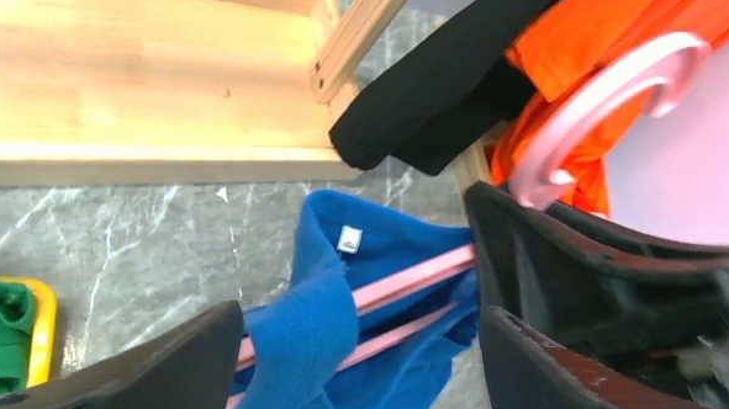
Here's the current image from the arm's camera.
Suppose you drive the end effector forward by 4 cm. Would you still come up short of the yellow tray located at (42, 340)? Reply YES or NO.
YES
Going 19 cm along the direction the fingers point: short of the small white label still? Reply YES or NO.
NO
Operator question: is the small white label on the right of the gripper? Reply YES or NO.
NO
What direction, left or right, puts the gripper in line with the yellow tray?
left
